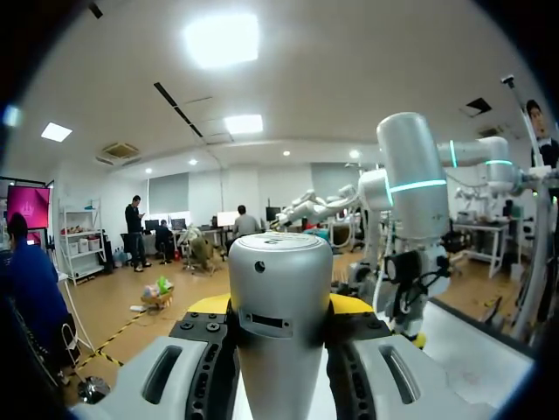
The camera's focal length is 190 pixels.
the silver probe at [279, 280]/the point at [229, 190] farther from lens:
The point at [229, 190]
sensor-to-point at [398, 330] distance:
0.21 m
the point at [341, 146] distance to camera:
3.95 m
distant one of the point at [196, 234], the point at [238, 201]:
The point at [238, 201]
